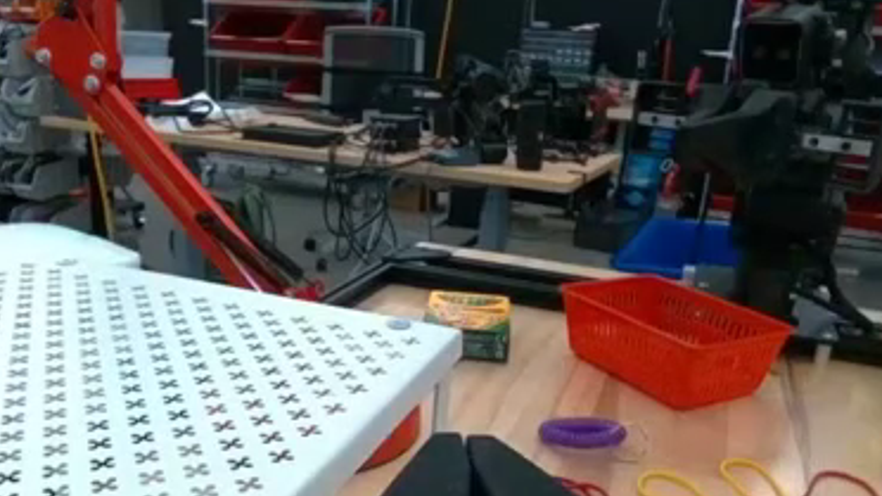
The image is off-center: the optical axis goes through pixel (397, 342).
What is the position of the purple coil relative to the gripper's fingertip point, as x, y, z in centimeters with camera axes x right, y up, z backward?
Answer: 11.4, -4.2, -40.0
